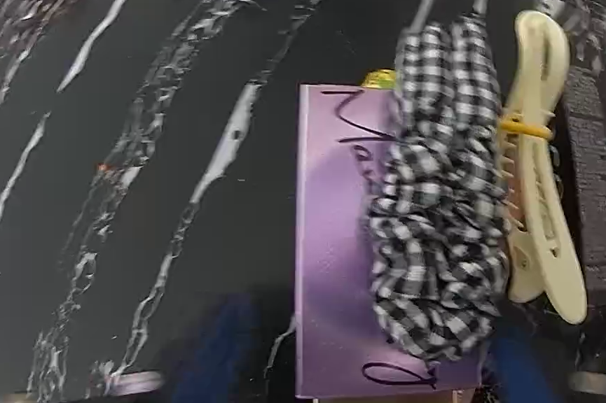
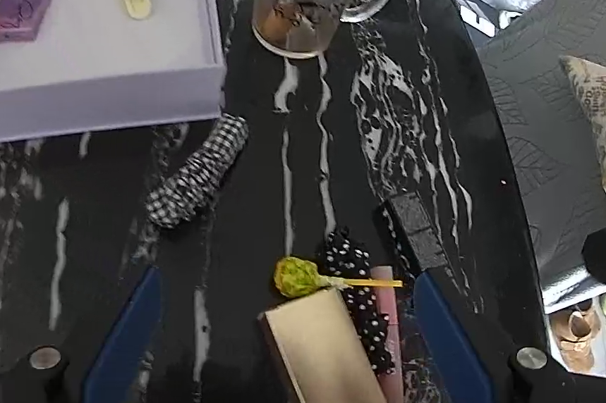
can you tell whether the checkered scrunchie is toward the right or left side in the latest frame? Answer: left
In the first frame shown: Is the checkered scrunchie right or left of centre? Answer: right
